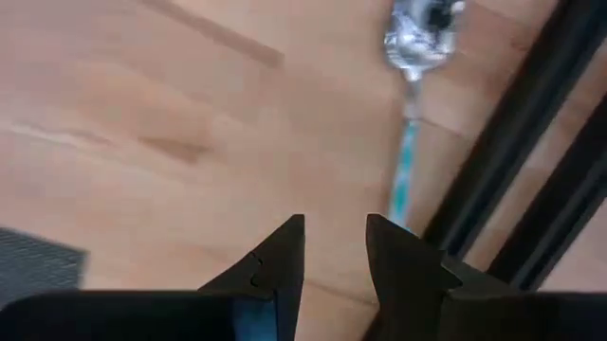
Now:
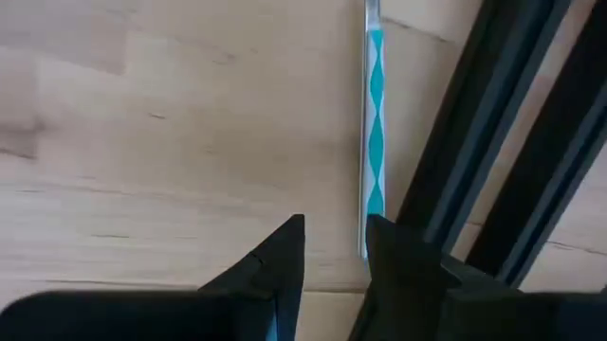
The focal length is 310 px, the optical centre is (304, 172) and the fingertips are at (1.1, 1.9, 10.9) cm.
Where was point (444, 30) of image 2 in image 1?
[460, 130]
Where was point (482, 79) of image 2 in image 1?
[482, 166]
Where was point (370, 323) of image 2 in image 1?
[381, 325]
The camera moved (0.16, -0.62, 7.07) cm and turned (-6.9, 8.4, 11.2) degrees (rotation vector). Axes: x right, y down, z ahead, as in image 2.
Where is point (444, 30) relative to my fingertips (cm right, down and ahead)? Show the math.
Match in image 1: (460, 130)
Lens distortion: small
Without the rotation = (460, 130) rotated by (6.9, -8.4, -11.2) degrees = (396, 70)
Parallax in x = 396 − 444 = -48 px
Pixels from centre = 396 − 304 = 92 px
Depth = (focal length × move right − pixels from centre × move ahead) ÷ parallax = (310 × 0.16 − 92 × 7.07) ÷ (-48) = (49.6 − 650.44) ÷ (-48) = -600.84 ÷ (-48) = 12.5 cm
Right of the camera = (x − centre x) × depth ÷ focal length = (444 − 304) × 12.5 ÷ 310 = 5.6 cm
Down from the camera = (y − centre y) × depth ÷ focal length = (30 − 172) × 12.5 ÷ 310 = -5.7 cm
Offset = (right, down, depth) − fingertips = (5.6, -5.7, 12.5) − (1.1, 1.9, 10.9) = (4.5, -7.6, 1.6) cm
Between the fingers? no
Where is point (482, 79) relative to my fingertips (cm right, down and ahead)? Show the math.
Match in image 1: (482, 166)
Lens distortion: small
Without the rotation = (482, 166) rotated by (6.9, -8.4, -11.2) degrees = (421, 102)
Parallax in x = 421 − 482 = -61 px
Pixels from centre = 421 − 304 = 117 px
Depth = (focal length × move right − pixels from centre × move ahead) ÷ parallax = (310 × 0.16 − 117 × 7.07) ÷ (-61) = (49.6 − 827.19) ÷ (-61) = -777.59 ÷ (-61) = 12.7 cm
Right of the camera = (x − centre x) × depth ÷ focal length = (482 − 304) × 12.7 ÷ 310 = 7.3 cm
Down from the camera = (y − centre y) × depth ÷ focal length = (79 − 172) × 12.7 ÷ 310 = -3.8 cm
Offset = (right, down, depth) − fingertips = (7.3, -3.8, 12.7) − (1.1, 1.9, 10.9) = (6.2, -5.7, 1.8) cm
Between the fingers? no
